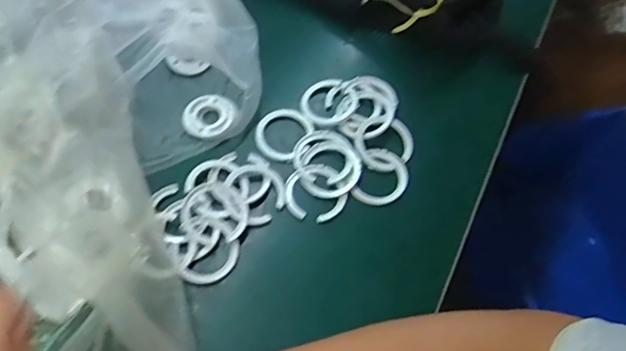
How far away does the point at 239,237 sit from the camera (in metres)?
0.40

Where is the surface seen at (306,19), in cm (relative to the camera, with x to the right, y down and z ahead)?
(-0.8, -17.7, 57.6)

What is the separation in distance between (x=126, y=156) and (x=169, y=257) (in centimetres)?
8.4

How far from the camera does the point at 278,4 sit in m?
0.58

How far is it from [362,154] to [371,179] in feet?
0.08

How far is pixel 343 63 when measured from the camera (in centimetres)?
58.5

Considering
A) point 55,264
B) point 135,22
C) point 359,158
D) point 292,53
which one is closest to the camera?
point 55,264

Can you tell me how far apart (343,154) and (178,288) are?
178 mm

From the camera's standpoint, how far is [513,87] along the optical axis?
0.51m

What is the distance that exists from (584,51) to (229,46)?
1.10 metres

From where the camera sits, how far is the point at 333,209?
1.370 ft

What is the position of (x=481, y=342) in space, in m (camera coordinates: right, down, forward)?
(0.106, 0.105, 0.320)

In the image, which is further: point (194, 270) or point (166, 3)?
point (166, 3)

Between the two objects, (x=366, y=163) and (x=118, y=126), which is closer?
(x=118, y=126)

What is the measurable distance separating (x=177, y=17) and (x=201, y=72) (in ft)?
0.22

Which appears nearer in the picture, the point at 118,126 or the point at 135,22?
the point at 118,126

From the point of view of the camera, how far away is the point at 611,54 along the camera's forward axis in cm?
121.4

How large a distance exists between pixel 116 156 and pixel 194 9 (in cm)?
19.5

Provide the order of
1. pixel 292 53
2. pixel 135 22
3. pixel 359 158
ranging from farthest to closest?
pixel 292 53, pixel 135 22, pixel 359 158

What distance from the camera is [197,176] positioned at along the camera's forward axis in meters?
0.43

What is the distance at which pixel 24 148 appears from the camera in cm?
35.3

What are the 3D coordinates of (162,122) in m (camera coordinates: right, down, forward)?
(-0.136, -0.048, 0.454)

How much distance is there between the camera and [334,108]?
46.6 cm
